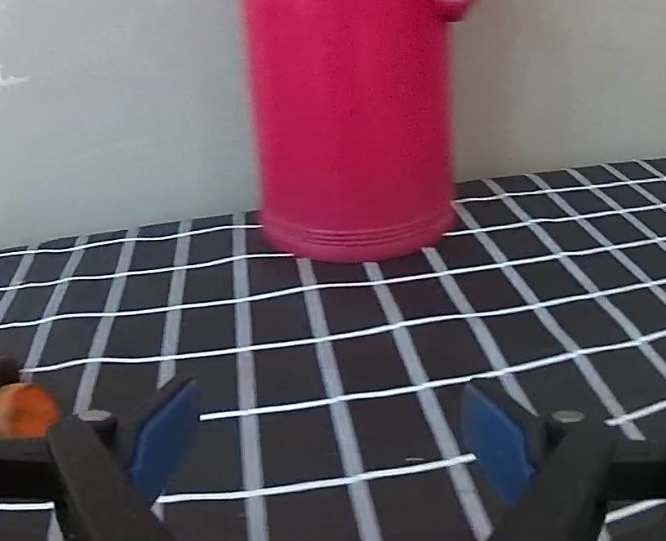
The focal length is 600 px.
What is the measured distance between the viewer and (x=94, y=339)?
310 mm

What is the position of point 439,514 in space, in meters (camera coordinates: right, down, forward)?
(0.038, 0.087, 0.204)

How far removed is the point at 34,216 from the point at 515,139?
39.9cm

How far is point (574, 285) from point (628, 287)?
1.26 inches

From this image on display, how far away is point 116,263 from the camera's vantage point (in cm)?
38.4

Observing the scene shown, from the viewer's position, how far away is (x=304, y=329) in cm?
31.0

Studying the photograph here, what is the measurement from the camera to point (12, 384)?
0.233 metres

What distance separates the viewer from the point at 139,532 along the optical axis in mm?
62

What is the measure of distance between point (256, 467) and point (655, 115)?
474 millimetres

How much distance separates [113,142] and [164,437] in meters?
0.375

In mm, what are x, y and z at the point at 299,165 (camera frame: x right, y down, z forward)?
(-20, -62, 358)

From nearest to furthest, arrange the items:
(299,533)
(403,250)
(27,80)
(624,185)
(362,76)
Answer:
(299,533), (362,76), (403,250), (27,80), (624,185)

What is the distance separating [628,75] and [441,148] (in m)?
0.241

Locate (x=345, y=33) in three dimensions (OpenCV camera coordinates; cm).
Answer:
(0.7, -12.9, 31.6)

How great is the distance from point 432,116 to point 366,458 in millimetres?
210

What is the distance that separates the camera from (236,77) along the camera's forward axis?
0.427 metres

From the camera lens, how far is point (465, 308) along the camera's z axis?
1.041ft

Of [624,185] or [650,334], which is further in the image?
[624,185]

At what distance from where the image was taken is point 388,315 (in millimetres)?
318

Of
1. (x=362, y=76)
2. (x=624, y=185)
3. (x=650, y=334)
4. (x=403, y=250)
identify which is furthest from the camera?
(x=624, y=185)

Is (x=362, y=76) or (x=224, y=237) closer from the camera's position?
(x=362, y=76)

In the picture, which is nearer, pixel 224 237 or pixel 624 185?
pixel 224 237

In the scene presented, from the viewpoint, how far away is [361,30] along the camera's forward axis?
1.034 ft
